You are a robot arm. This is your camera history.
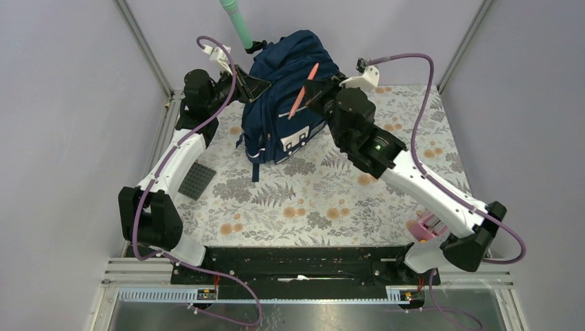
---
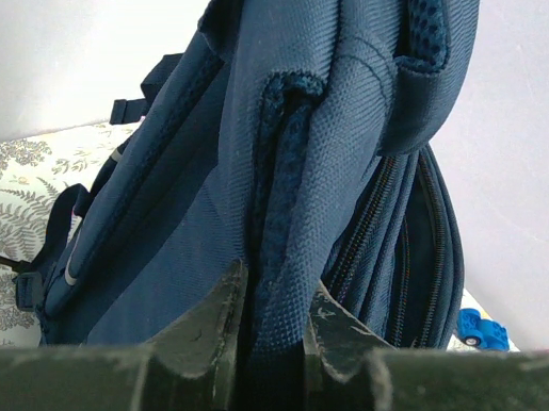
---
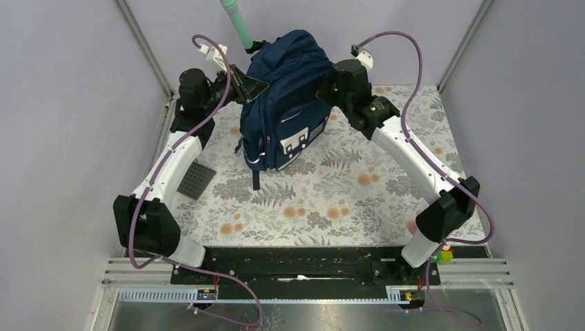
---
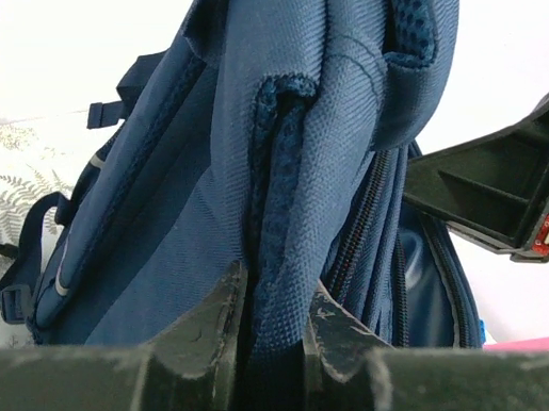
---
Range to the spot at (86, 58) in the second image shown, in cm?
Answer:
~53.2cm
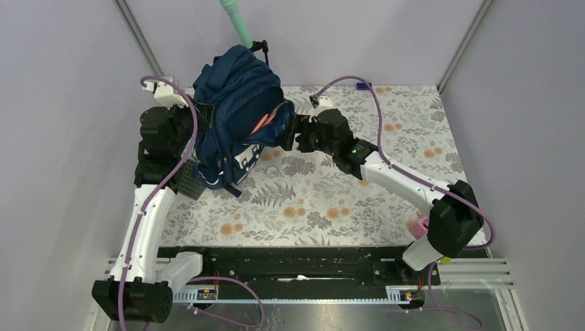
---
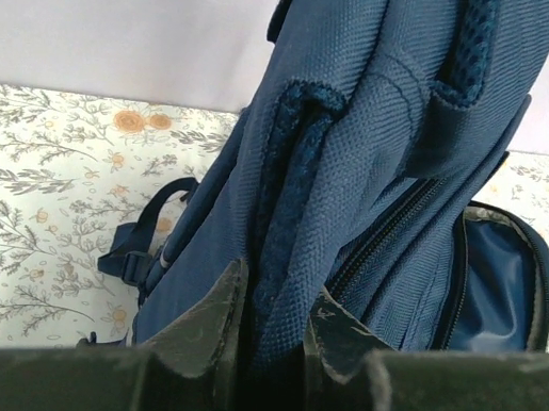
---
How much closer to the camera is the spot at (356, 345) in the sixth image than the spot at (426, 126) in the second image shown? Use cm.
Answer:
3.1cm
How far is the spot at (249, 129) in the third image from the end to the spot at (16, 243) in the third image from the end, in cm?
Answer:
~45.9cm
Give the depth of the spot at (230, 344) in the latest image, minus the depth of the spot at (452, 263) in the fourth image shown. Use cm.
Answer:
-16.5cm
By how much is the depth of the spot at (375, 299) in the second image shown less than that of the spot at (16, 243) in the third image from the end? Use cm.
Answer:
32.7cm
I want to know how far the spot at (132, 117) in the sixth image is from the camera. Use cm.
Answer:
~61.6cm
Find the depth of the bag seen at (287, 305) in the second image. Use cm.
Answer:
~8.8cm
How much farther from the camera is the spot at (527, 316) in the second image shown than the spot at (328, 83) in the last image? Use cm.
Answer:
72.3cm
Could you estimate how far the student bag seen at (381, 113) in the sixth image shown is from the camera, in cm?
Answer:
~10.1cm
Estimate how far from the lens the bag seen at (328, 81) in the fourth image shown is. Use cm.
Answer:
~10.0cm
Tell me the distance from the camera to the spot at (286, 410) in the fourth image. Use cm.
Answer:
~9.2cm
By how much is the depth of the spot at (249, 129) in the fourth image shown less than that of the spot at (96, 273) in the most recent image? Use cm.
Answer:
38.1cm
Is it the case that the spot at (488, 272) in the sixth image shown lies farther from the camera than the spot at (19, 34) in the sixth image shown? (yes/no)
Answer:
No
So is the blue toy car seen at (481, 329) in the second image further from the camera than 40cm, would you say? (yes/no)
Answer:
Yes
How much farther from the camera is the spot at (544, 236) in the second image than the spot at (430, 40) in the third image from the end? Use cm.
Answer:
65.7cm
